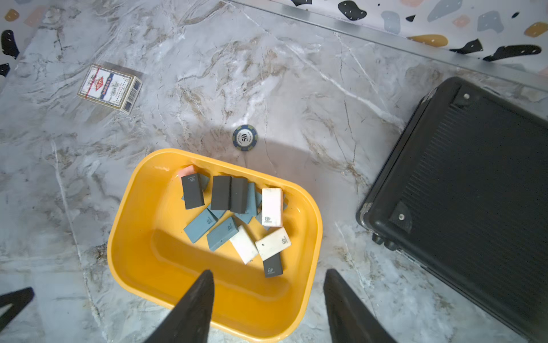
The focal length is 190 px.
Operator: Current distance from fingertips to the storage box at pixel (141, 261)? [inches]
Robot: 9.7 in.
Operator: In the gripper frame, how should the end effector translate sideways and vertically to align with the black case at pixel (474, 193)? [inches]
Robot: 8.8 in to the right / 1.1 in down.
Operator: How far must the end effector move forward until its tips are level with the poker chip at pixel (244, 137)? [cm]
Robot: 23.2 cm.
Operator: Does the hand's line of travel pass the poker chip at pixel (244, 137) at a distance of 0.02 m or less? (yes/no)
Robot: No.
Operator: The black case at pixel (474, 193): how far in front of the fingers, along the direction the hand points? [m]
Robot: 0.118 m.
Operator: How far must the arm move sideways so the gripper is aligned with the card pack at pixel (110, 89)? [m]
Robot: 0.269 m to the left.
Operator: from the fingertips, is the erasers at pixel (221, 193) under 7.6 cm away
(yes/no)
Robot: No.
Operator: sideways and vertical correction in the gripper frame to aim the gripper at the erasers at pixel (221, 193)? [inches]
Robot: 2.7 in to the left / 2.2 in down.
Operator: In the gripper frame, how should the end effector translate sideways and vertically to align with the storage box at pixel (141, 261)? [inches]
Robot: 6.8 in to the left / 5.1 in down.
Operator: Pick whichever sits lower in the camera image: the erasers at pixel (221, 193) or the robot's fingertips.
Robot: The robot's fingertips.
